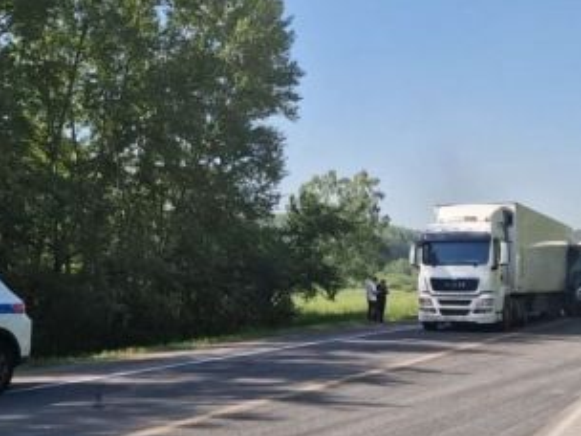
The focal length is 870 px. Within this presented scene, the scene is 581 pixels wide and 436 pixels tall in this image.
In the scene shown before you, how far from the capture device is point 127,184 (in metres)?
32.9

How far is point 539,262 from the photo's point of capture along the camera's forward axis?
31.0 metres

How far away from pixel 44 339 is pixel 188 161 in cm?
981

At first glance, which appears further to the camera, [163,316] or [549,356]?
[163,316]

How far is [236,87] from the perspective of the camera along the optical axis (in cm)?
4194

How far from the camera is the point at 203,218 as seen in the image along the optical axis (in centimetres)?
3551

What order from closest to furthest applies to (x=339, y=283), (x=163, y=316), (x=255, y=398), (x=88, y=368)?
(x=255, y=398) < (x=88, y=368) < (x=163, y=316) < (x=339, y=283)

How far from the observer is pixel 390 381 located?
14053 millimetres

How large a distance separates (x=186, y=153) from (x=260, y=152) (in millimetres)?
6721

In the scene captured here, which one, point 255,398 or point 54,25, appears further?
point 54,25

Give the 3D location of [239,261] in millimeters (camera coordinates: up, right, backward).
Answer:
(-1844, -2170, -36918)

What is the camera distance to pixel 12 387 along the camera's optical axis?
13309 mm

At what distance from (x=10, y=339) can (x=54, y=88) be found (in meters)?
19.6

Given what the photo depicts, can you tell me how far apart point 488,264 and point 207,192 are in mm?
14169

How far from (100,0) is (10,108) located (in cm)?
801

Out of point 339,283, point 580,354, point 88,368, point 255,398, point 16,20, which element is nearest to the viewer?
point 255,398

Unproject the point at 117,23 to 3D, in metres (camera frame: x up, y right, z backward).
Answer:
(6.99, -6.26, -31.67)

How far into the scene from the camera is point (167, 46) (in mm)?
35041

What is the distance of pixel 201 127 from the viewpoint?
3419cm

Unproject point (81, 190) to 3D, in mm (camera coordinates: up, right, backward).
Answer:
(920, -7051, -29196)

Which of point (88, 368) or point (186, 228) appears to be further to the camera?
point (186, 228)

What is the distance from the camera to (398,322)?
33.2 meters

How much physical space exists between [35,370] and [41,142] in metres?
15.5
